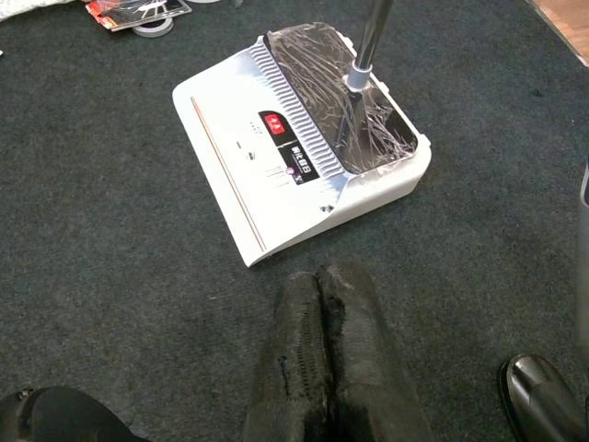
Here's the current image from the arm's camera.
Depth of the sweeper at x=285, y=157 from the viewer?
Options: 46 centimeters | 68 centimeters | 151 centimeters | 101 centimeters

46 centimeters

How far does the sweeper at x=285, y=157 sit from the surface at x=84, y=195?
Options: 14 centimeters | 23 centimeters

23 centimeters

Tell me how far into the scene the surface at x=269, y=218 sits, measured from the camera.
Options: 29 centimeters | 41 centimeters | 20 centimeters | 14 centimeters

41 centimeters

Check: the surface at x=105, y=343 nearer than 90 centimeters to camera?
Options: Yes | No

Yes

From where this photo was taken, how far away is the surface at x=432, y=352?
Options: 22 centimeters | 13 centimeters | 8 centimeters | 38 centimeters

38 centimeters

Camera-to-surface at x=84, y=195 range?
Options: 78 centimeters | 42 centimeters

42 centimeters

Compute the depth of the surface at x=227, y=235 in camera coordinates.
Options: 41 centimeters | 20 centimeters | 88 centimeters | 9 centimeters

41 centimeters

